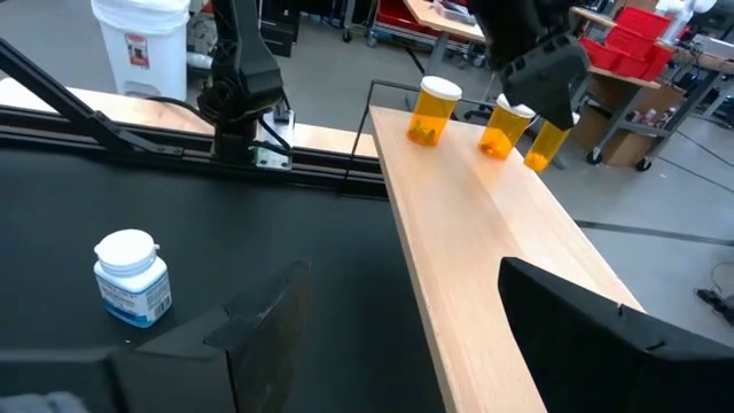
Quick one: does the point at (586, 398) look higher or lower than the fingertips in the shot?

The point at (586, 398) is lower in the shot.

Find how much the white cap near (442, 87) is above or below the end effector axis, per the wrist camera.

That's 37mm up, gripper frame.

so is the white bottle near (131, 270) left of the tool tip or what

yep

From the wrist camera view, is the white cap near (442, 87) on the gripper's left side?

nope

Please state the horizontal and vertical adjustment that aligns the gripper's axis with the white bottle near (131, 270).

Shift 202mm left and 95mm down.

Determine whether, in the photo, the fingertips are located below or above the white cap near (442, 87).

The fingertips appear below the white cap near (442, 87) in the photo.

